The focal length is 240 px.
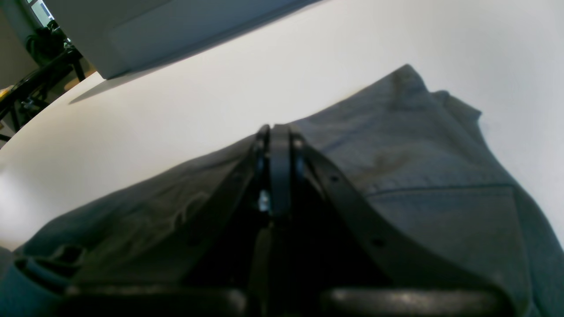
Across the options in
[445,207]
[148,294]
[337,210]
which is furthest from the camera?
[445,207]

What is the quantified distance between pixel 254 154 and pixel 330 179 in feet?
0.106

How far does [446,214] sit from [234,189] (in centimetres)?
12.6

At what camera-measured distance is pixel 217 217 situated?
6.7 centimetres

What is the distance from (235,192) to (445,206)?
0.415 feet

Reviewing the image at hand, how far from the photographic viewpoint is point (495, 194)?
0.443ft

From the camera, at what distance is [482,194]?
137mm

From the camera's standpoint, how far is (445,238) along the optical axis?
129 millimetres

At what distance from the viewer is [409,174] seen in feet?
0.504

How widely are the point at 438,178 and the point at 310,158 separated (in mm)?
99

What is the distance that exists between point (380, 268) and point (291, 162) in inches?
2.21

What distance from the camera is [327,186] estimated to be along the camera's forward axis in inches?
3.11

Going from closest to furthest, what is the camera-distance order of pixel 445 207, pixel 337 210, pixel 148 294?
pixel 148 294, pixel 337 210, pixel 445 207

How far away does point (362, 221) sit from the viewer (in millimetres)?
64

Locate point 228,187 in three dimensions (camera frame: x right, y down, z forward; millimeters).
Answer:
(-18, 10, 81)

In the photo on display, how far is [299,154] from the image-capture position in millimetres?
98

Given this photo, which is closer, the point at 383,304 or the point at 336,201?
the point at 383,304

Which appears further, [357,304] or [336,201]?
[336,201]

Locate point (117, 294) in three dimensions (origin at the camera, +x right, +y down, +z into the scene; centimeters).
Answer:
(-2.4, 2.0, 3.5)

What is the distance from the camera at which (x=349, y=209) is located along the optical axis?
2.70 inches

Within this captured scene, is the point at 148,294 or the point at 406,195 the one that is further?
the point at 406,195

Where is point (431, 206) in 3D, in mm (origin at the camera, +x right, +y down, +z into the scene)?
(87, 28, 142)
